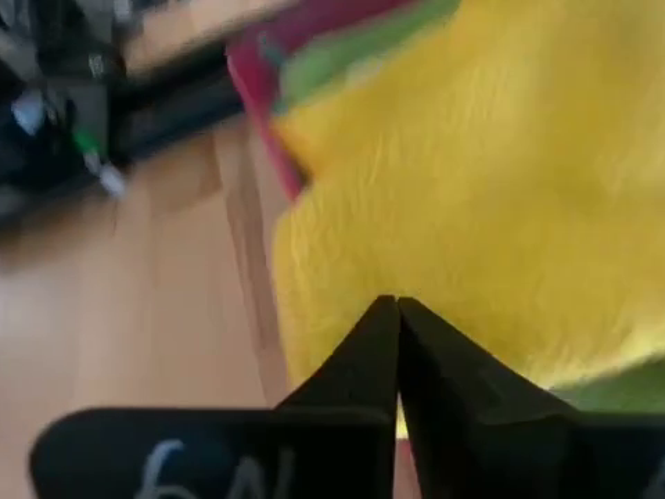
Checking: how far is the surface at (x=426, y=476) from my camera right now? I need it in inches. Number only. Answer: 3.0
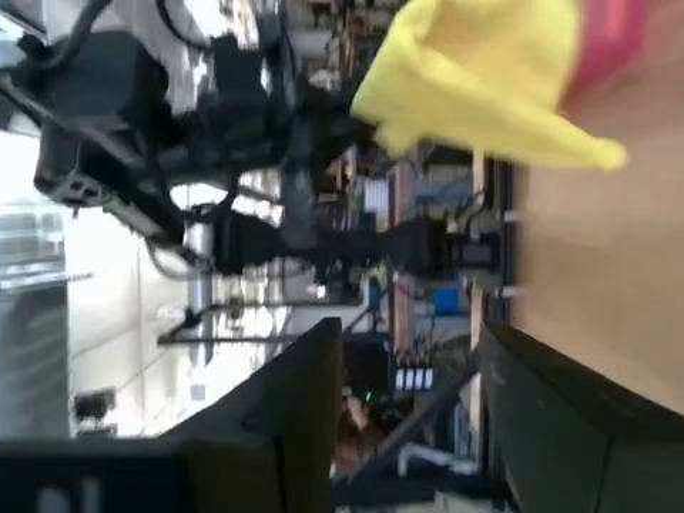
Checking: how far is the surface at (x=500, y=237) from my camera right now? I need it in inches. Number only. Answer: 25.4
